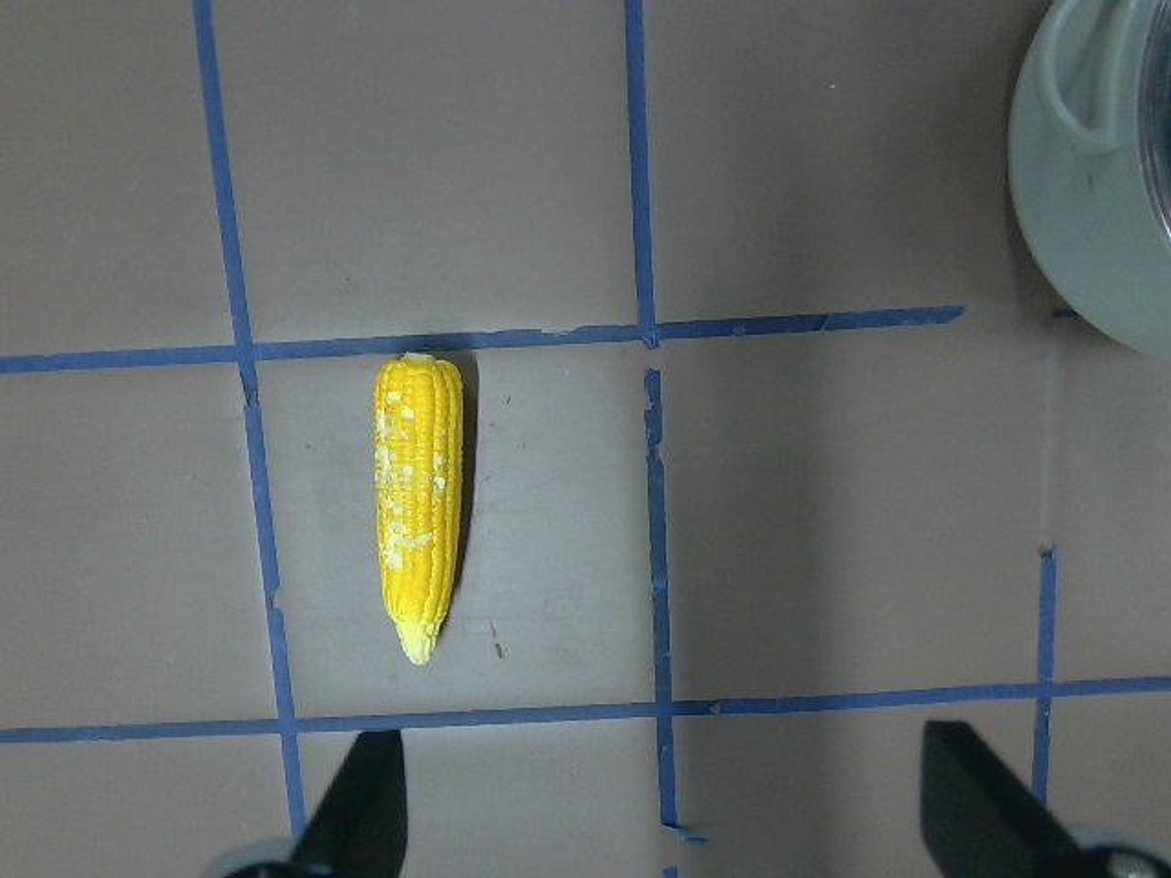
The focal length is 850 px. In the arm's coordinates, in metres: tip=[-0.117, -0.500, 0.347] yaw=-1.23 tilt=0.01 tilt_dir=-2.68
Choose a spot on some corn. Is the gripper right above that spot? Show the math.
Corn: pixel (416, 388)
Where the gripper would land: (615, 466)
Offset right in the picture ≈ -0.107 m
Offset up in the picture ≈ 0.052 m
Picture right, in the arm's axes = (cos(yaw), sin(yaw)) = (cos(-1.23), sin(-1.23)) = (0.334, -0.942)
Picture up, in the arm's axes = (-sin(yaw), cos(yaw)) = (0.942, 0.334)
Move = offset right × picture right + offset up × picture up = -0.107 × (0.334, -0.942) + 0.052 × (0.942, 0.334) = (0.013, 0.118) m
New position = tip + move = (-0.117, -0.500) + (0.013, 0.118) = (-0.104, -0.382) m
Distance to move = √(0.013² + 0.118²) = 0.119 m
Lined up (within 0.02 m)? 0.119 ≥ 0.02, so no
